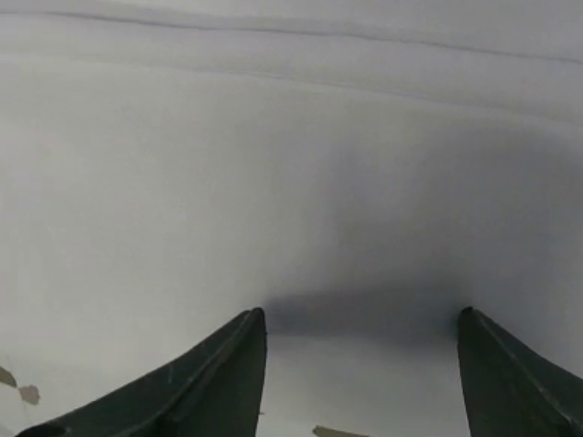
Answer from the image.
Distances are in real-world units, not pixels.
The direct distance between the point at (287, 410) and the point at (410, 41) works out to 114 mm.
From the look of it, the point at (104, 75) is 149 mm from the camera.
Looking at the point at (445, 347) and the point at (410, 41), the one further back is the point at (445, 347).
Relative to the camera, the point at (214, 71) sits at a depth of 139 mm.
Measured from the camera, the closer of the point at (287, 410) and the point at (456, 39) is the point at (456, 39).
Looking through the camera, the point at (371, 364) is about 161 mm away.
